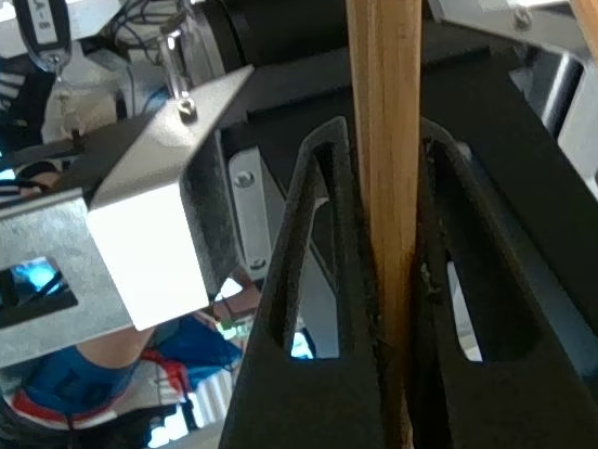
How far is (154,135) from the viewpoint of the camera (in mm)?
381

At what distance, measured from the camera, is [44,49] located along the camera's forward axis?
1.252 ft

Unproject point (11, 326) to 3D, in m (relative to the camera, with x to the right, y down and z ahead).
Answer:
(-0.171, 0.060, 0.425)

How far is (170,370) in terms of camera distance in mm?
1308

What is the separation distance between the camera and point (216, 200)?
1.326 ft

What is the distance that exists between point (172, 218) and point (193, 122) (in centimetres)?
5.4

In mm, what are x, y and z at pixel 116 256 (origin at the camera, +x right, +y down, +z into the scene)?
(-102, 17, 398)

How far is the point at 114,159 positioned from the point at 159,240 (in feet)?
0.176

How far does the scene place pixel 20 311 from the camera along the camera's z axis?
41.8 cm

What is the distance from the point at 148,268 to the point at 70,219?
2.41 inches

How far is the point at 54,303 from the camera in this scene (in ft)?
1.378

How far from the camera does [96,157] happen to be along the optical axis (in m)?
0.375

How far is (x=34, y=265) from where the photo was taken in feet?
1.316

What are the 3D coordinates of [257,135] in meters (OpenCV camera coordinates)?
(-0.023, -0.049, 0.381)

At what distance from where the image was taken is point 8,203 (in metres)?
0.362

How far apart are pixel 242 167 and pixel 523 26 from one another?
191 millimetres
